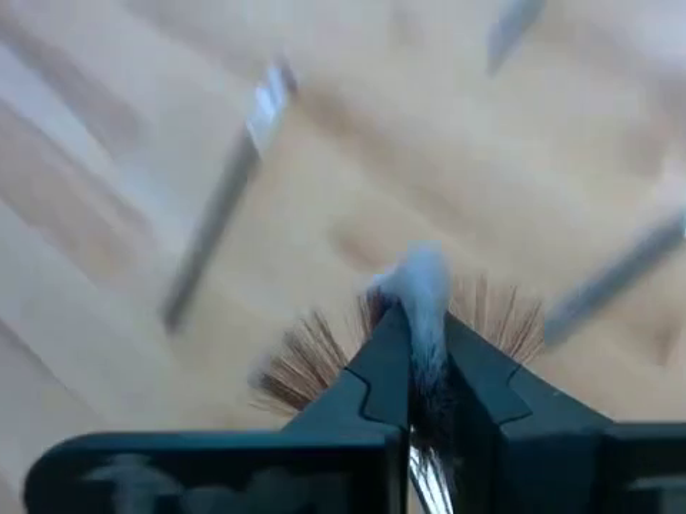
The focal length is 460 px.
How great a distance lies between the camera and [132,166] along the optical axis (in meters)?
0.27

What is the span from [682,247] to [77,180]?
12.29 inches

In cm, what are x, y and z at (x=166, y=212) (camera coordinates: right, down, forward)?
(-9.2, -2.4, 25.3)

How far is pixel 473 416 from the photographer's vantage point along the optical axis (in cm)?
6.8

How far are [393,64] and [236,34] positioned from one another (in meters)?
0.10

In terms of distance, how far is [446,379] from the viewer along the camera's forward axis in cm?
8.1

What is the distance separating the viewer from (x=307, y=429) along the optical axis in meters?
0.06

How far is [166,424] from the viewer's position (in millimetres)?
222

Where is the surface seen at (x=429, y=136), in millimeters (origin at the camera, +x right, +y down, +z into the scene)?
(45, -62, 237)

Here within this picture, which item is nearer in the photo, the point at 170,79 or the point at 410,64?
the point at 410,64

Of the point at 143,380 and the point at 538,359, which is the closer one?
the point at 538,359

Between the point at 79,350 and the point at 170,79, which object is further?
the point at 170,79

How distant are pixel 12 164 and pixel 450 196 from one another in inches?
9.81

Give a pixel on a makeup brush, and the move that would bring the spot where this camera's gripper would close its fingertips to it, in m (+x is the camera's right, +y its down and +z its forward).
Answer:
[425,309], offset (-0.002, -0.007, -0.009)

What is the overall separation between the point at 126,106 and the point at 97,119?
1.8 cm

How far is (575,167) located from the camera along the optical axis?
0.718 feet

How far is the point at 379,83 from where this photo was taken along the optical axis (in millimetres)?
251

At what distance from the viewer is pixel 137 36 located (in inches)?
11.44
